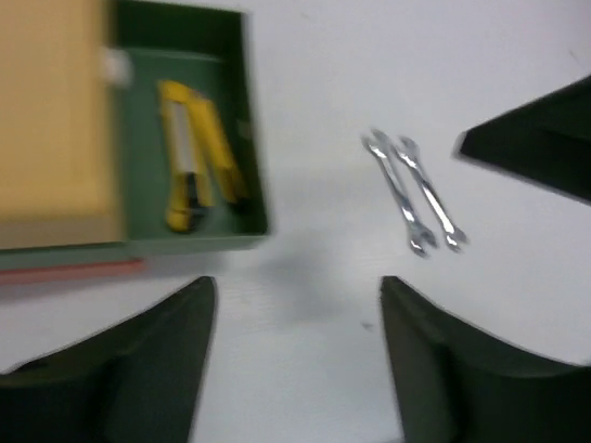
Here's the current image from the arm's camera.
<question>Between point <567, 277> and the yellow-and-black utility knife at <180, 171>, which is at greater depth?</question>
<answer>Point <567, 277></answer>
<question>Between point <357, 153> and the green drawer at <247, 134>, which is at greater depth?</question>
<answer>Point <357, 153></answer>
<question>Between point <528, 429> and point <283, 1>, which is at greater depth?</question>
<answer>Point <283, 1></answer>
<question>Between point <198, 233> and point <346, 168>, which is at greater depth?</question>
<answer>Point <346, 168></answer>
